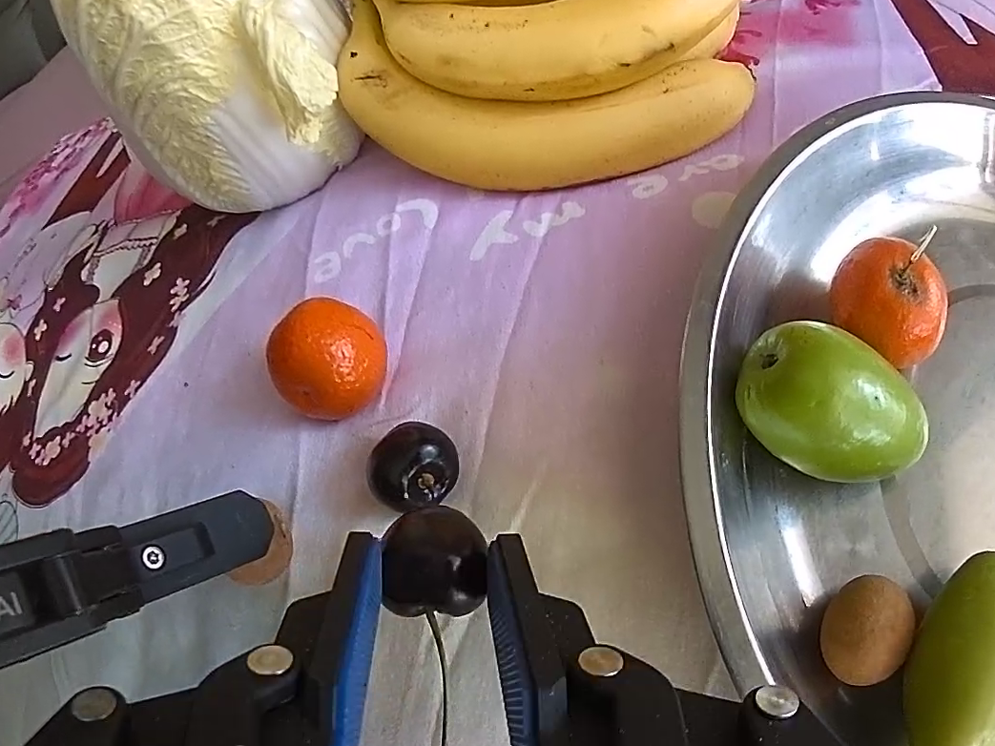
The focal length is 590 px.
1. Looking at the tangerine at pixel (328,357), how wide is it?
3.8 centimetres
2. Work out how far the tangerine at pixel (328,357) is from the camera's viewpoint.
17.4 centimetres
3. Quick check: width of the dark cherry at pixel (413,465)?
2.7 centimetres
